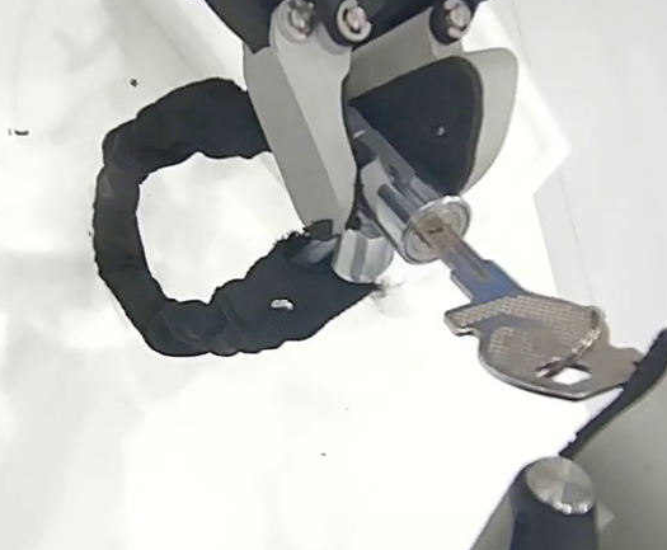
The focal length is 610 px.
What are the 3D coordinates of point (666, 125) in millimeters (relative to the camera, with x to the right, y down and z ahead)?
(809, -364, 1602)

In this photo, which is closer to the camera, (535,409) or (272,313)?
(272,313)

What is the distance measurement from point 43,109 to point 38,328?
14.4 cm

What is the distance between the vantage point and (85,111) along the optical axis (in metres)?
0.40

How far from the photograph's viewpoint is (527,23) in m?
1.41

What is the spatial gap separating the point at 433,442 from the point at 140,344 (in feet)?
0.85

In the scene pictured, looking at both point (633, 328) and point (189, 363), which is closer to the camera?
point (189, 363)

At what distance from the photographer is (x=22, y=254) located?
376mm

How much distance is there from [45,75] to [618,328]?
4.664 ft

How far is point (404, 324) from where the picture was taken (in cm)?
50.7

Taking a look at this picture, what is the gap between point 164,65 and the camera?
42.0 cm

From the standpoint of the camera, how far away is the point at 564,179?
143.8cm

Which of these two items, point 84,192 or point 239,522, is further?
point 239,522

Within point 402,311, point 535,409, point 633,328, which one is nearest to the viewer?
point 402,311

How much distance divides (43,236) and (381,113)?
0.30m

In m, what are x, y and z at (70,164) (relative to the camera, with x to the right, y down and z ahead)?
(-0.176, -0.073, 0.391)

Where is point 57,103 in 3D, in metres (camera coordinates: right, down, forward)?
(-0.183, -0.113, 0.387)

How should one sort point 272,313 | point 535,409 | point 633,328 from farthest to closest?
point 633,328
point 535,409
point 272,313

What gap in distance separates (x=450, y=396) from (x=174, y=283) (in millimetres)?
254

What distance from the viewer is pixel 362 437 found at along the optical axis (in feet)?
1.60

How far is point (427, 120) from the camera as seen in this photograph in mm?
160

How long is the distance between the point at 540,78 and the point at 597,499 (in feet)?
4.81

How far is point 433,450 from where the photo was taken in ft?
1.70
